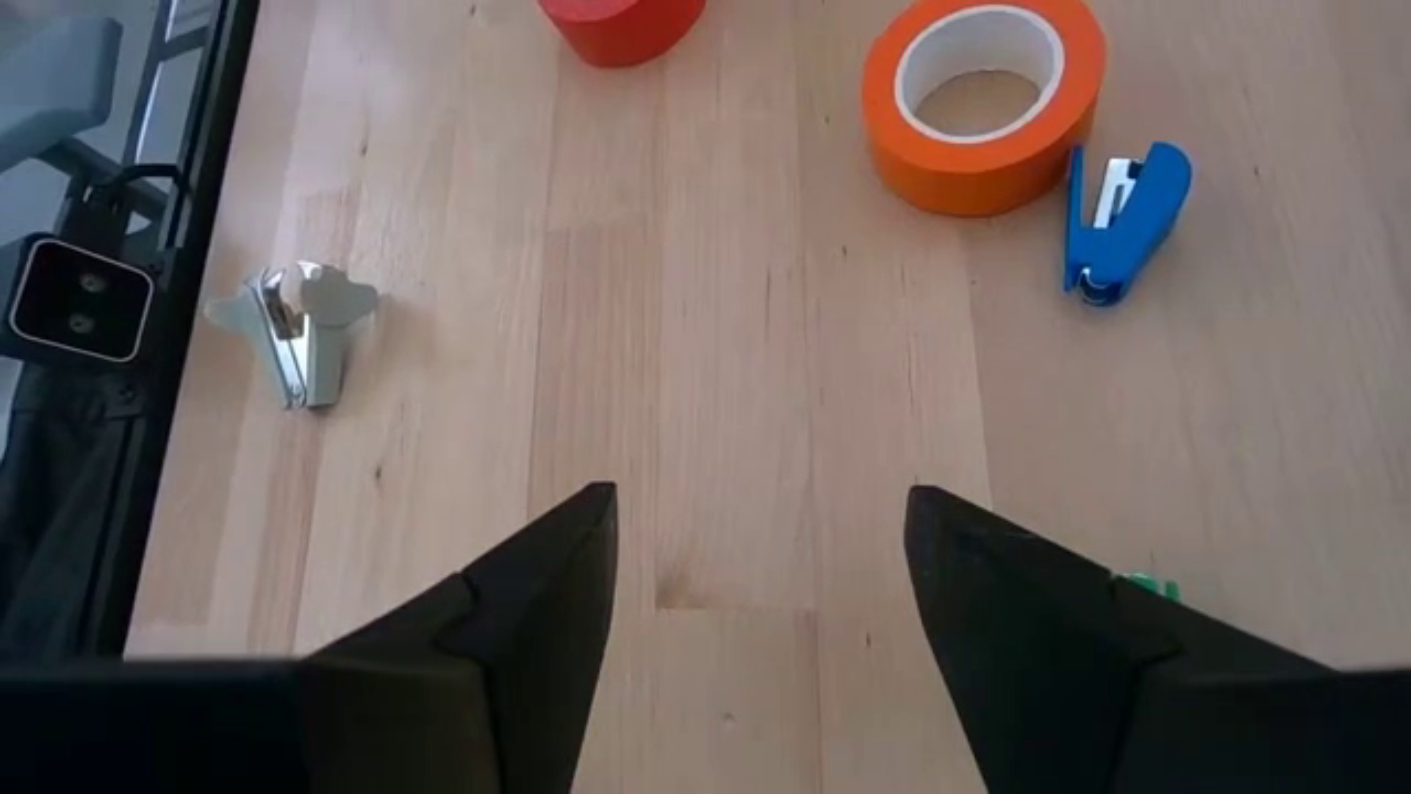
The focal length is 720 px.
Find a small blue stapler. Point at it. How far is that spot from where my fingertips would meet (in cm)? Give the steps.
Where the fingertips would meet: at (773, 516), depth ≈ 10.9 cm
Small blue stapler: at (1110, 250), depth ≈ 17.3 cm
Forward = object depth - fingertip depth = 17.3 - 10.9 = 6.4 cm
Right of the fingertips ≈ 8.8 cm
Down from the fingertips ≈ -5.4 cm
Straight-line distance = √(forward² + right² + down²) = √(6.4² + 8.8² + (-5.4)²) = 12.1 cm
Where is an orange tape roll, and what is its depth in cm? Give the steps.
Location: (962, 175)
Opposite edges: (865, 108), (1094, 108)
Size in pixels = 1094 - 865 = 229 px
Physical size ≈ 5.7 cm
Distance = focal length × physical size / size in pixels = 720 × 5.7 / 229 = 17.9 cm
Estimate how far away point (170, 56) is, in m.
0.373
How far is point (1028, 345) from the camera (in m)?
0.189
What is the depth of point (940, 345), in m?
0.197
